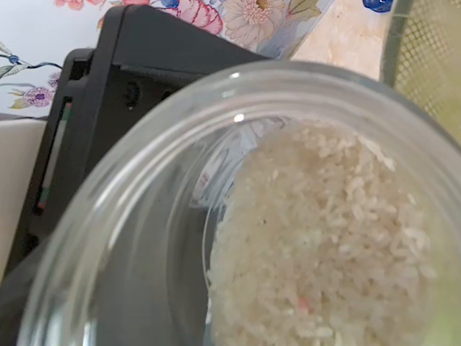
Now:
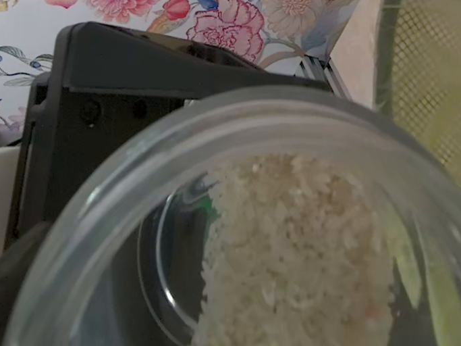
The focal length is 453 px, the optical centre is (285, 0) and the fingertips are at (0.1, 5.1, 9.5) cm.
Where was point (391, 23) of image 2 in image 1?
[399, 32]
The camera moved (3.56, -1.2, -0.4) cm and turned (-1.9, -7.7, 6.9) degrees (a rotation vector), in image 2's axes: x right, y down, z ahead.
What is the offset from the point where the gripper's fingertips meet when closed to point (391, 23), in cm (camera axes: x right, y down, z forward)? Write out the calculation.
Same point in image 1: (399, 32)
Lens distortion: small
With the camera's turn undone = (399, 32) rotated by (1.9, 7.7, -6.9) degrees = (468, 0)
Parallax in x = 468 − 391 = 77 px
Pixels from centre = 468 − 285 = 183 px
Depth = (focal length × move right − pixels from centre × move ahead) ÷ parallax = (453 × 3.56 − 183 × (-0.4)) ÷ 77 = (1612.68 − (-73.2)) ÷ 77 = 1685.88 ÷ 77 = 21.9 cm
Right of the camera = (x − centre x) × depth ÷ focal length = (391 − 285) × 21.9 ÷ 453 = 5.1 cm
Down from the camera = (y − centre y) × depth ÷ focal length = (23 − 0) × 21.9 ÷ 453 = 1.1 cm
Offset = (right, down, depth) − fingertips = (5.1, 1.1, 21.9) − (0.1, 5.1, 9.5) = (5.0, -4.0, 12.4) cm
Is that point where the fingertips would close? no
